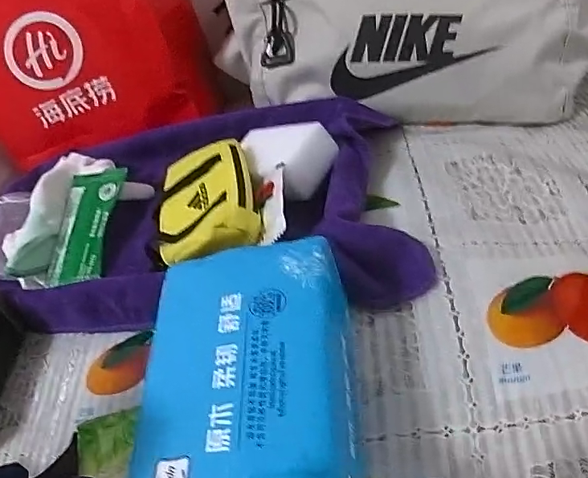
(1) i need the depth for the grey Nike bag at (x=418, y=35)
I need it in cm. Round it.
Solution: 37
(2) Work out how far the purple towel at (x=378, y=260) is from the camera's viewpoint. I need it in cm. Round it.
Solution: 28
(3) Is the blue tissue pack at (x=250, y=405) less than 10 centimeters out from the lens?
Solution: Nope
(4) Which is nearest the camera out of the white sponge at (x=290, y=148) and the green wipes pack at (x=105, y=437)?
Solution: green wipes pack
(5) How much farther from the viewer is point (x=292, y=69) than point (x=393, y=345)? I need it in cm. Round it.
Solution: 16
